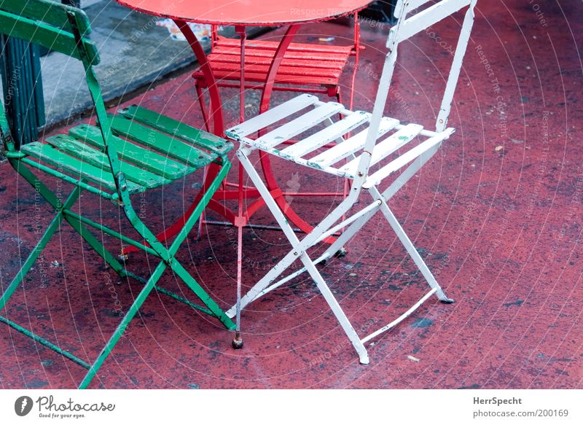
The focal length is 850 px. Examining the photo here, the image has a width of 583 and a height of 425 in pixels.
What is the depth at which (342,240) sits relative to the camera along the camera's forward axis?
3482mm

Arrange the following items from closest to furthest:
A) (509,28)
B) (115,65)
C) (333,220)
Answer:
(333,220)
(115,65)
(509,28)

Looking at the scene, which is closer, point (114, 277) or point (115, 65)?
point (114, 277)

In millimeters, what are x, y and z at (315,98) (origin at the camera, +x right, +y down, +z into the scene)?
(96, -460, 3424)

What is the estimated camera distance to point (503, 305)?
338cm

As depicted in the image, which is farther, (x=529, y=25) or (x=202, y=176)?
(x=529, y=25)

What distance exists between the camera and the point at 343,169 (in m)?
2.85

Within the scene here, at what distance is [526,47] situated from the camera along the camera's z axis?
5949 mm

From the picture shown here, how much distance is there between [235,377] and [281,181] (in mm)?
1504

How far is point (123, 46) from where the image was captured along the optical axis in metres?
5.49

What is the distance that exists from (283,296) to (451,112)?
209 cm

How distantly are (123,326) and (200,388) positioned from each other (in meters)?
0.35

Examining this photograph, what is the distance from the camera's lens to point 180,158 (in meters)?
2.93

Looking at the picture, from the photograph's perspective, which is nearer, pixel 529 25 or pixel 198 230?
pixel 198 230

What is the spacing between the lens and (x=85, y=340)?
309cm

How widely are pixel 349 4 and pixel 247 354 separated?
1.33 meters

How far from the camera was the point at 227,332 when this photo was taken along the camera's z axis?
319cm

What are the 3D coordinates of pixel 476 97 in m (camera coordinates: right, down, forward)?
(1.13, -0.70, 5.18)

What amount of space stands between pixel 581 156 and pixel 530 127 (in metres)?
0.40

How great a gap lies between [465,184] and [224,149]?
1.70 metres

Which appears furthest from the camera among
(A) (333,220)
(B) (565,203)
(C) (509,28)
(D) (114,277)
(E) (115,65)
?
(C) (509,28)

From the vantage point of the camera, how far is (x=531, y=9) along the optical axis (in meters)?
6.70

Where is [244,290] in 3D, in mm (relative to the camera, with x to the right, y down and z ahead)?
(-190, 315, 3416)
